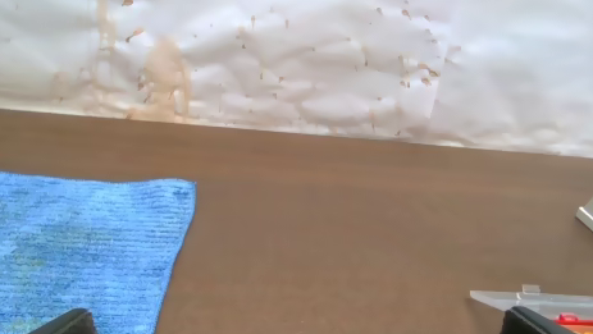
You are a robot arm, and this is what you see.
I'd like to know the distance between the spot at pixel (437,129) and the spot at pixel (223,278).
(1) 7.7 cm (2) 43.8 cm (3) 13.8 cm (4) 24.6 cm
Answer: 2
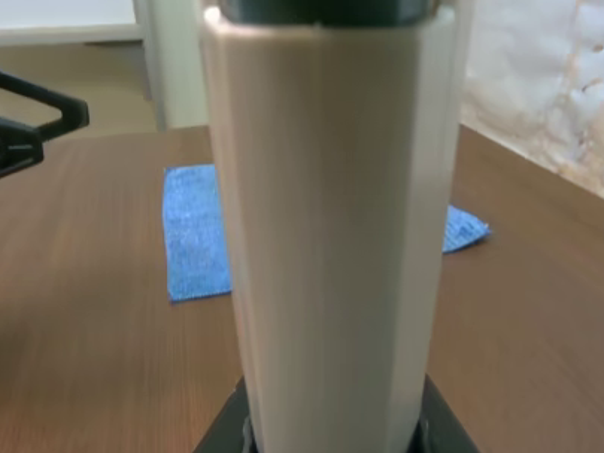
I'd like to know the distance between the spot at pixel (200,362) and the spot at pixel (205,367).
Answer: 0.6 cm
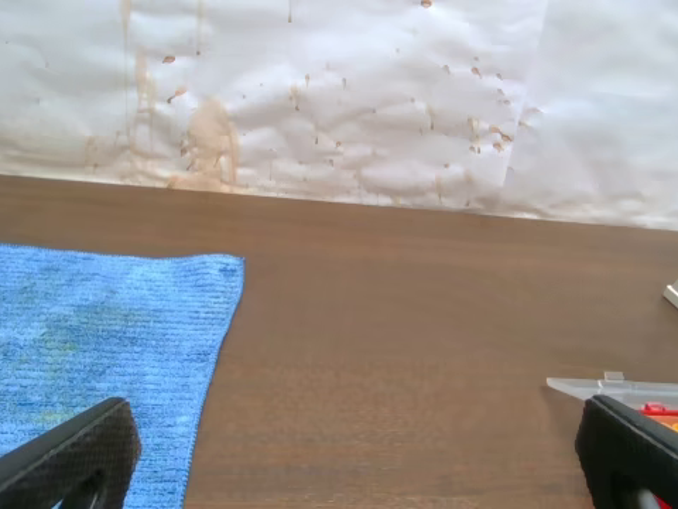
I'd like to know the distance between the spot at pixel (647,458) and the spot at pixel (269,316).
(1) 17.9 cm (2) 34.5 cm
Answer: 2
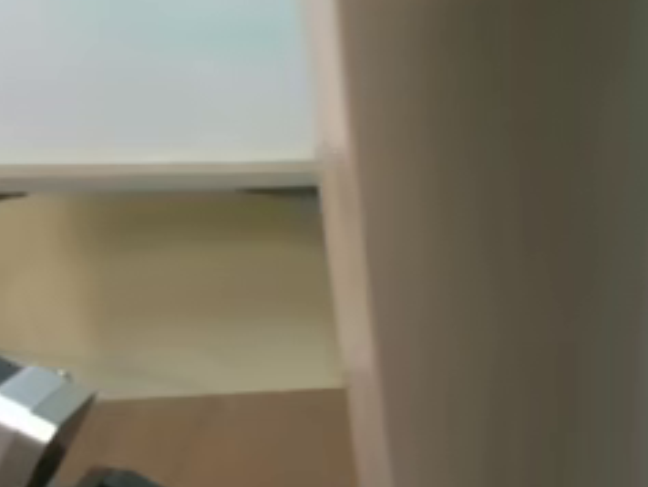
I'd like to know the distance between the spot at pixel (285,140) and the spot at pixel (304,198).
(1) 15.2 cm (2) 6.4 cm (3) 23.4 cm (4) 9.9 cm
Answer: 4
